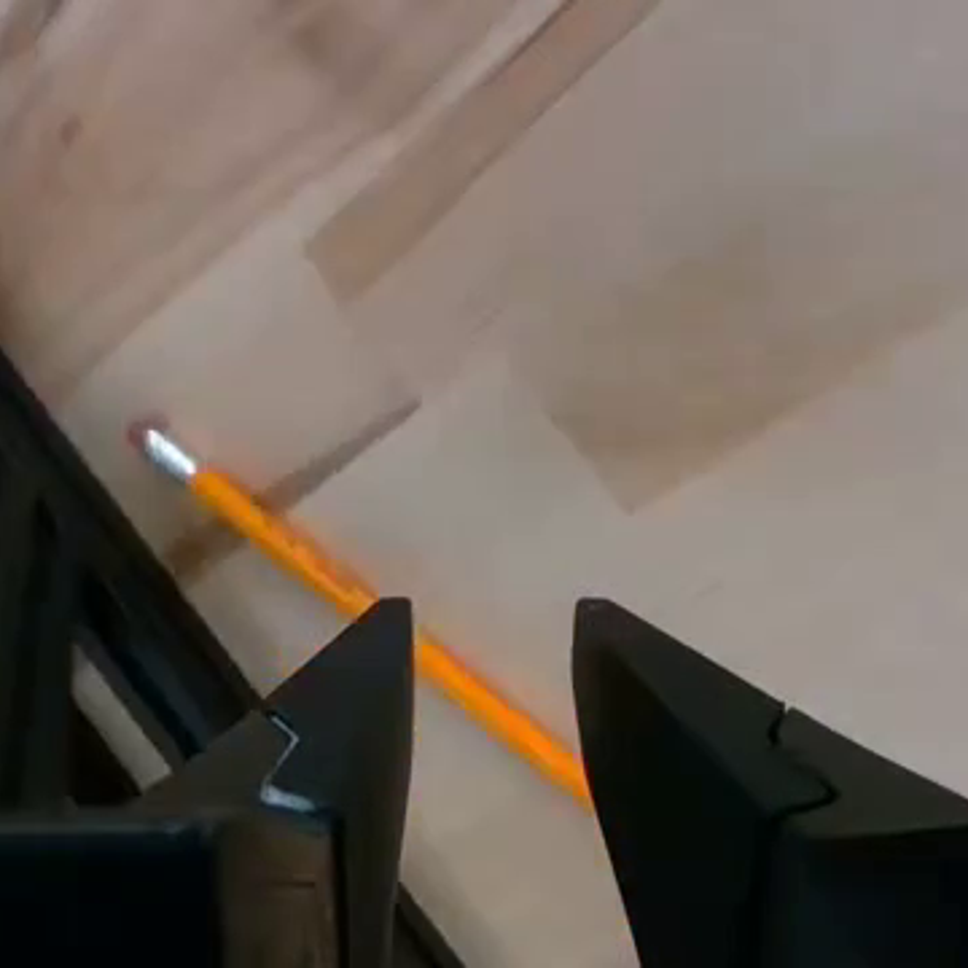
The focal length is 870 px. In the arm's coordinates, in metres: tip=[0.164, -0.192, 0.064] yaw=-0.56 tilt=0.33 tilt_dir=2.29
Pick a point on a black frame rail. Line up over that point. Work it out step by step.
Black frame rail: at (22, 619)
Where the gripper would land: (599, 486)
Offset right in the picture ≈ -0.116 m
Offset up in the picture ≈ -0.026 m
Picture right, in the arm's axes = (cos(yaw), sin(yaw)) = (cos(-0.56), sin(-0.56)) = (0.847, -0.531)
Picture up, in the arm's axes = (-sin(yaw), cos(yaw)) = (0.531, 0.847)
Move = offset right * picture right + offset up * picture up = -0.116 * (0.847, -0.531) + (-0.026) * (0.531, 0.847) = (-0.112, 0.040) m
Goal = tip + move = (0.164, -0.192) + (-0.112, 0.040) = (0.052, -0.152) m
Length of the move = sqrt((-0.112)^2 + 0.040^2) = 0.119 m
Lined up before the move (within 0.02 m)? 0.119 >= 0.02, so no
